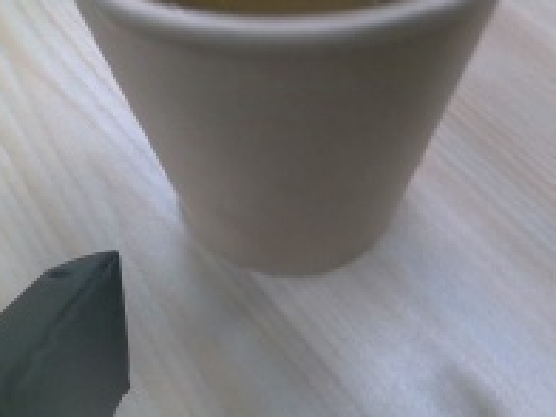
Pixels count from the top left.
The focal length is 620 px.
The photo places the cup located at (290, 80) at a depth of 7.3 centimetres.
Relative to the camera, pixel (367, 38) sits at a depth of 6.7 centimetres.
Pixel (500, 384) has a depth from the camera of 12.6 centimetres.
